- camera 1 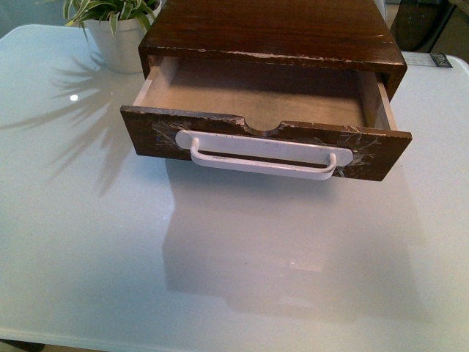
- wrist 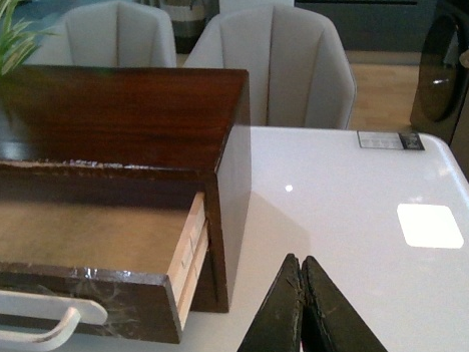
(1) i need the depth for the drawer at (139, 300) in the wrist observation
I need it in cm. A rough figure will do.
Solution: 30 centimetres
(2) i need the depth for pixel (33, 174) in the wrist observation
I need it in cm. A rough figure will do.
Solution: 40 centimetres
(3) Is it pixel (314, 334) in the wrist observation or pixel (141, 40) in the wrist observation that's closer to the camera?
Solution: pixel (314, 334) in the wrist observation
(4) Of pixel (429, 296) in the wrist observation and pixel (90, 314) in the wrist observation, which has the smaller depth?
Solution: pixel (90, 314) in the wrist observation
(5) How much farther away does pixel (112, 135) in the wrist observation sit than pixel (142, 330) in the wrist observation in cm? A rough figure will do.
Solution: 10 centimetres
